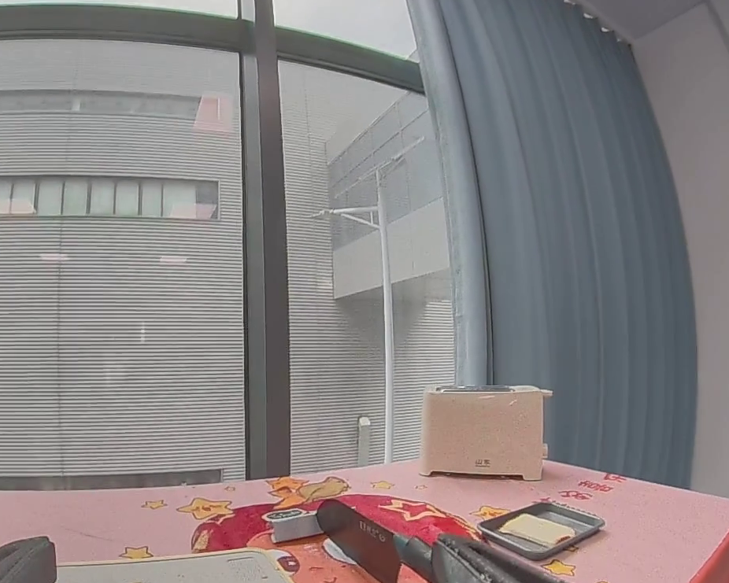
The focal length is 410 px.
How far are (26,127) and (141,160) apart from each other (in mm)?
361

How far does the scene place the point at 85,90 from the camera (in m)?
0.971

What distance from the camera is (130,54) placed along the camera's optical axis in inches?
41.58

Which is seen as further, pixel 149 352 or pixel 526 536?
pixel 149 352

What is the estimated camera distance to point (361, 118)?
1.368 meters

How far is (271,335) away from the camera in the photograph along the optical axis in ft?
3.320

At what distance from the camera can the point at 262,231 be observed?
3.440 ft

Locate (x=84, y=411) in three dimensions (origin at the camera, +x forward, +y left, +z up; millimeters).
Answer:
(864, 713, -309)

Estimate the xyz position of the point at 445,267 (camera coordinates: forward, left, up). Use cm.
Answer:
(143.8, -27.5, 8.3)

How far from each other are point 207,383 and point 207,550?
0.710m

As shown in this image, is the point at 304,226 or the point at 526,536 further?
the point at 304,226

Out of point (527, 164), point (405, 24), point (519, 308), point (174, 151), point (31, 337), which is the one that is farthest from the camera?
point (405, 24)

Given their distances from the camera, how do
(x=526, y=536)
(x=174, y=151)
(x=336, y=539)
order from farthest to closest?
(x=174, y=151) > (x=526, y=536) > (x=336, y=539)

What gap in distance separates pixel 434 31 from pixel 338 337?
1114 millimetres

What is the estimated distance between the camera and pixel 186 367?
3.369 feet

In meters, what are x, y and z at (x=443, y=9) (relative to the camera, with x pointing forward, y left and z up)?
(1.394, -0.339, 1.009)

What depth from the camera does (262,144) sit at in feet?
3.564

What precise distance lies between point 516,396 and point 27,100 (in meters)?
1.439

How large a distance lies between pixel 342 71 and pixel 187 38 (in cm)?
51.9

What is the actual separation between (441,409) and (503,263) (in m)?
0.626

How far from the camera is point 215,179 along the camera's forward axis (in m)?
1.144

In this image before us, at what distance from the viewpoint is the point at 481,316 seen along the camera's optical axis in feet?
4.003

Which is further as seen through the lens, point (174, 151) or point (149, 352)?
point (174, 151)
